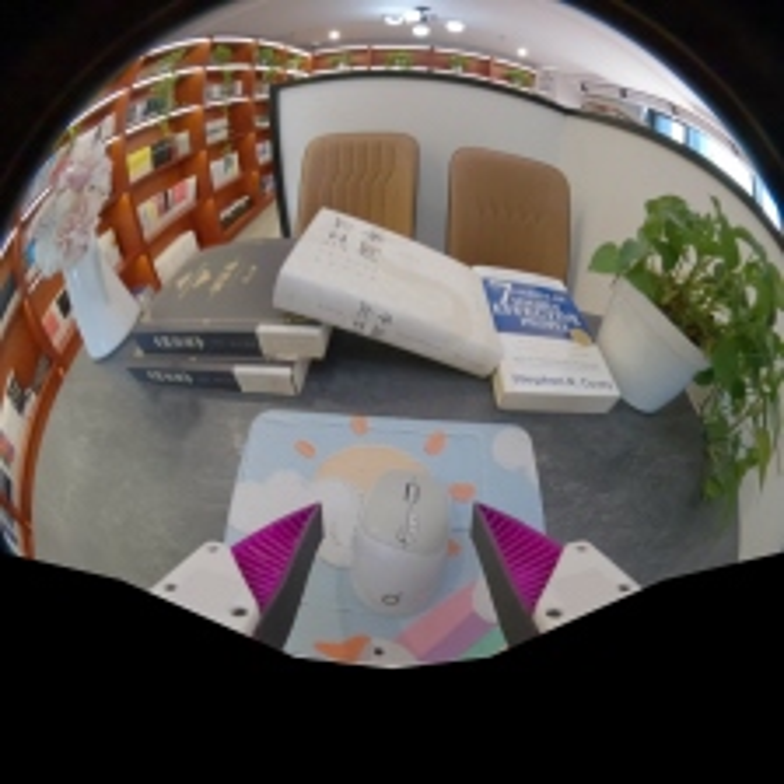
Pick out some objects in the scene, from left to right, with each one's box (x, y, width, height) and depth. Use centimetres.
- dark gray book: [126, 350, 182, 46], 26.0 cm
- dark gray book: [133, 238, 199, 122], 26.6 cm
- colorful mouse pad: [224, 410, 318, 255], 23.8 cm
- thick white book: [273, 210, 227, 168], 24.4 cm
- brown chair: [298, 133, 122, 105], 87.0 cm
- white computer mouse: [350, 472, 102, 144], 17.4 cm
- brown chair: [448, 147, 122, 137], 72.2 cm
- thick white book: [472, 266, 148, 147], 27.8 cm

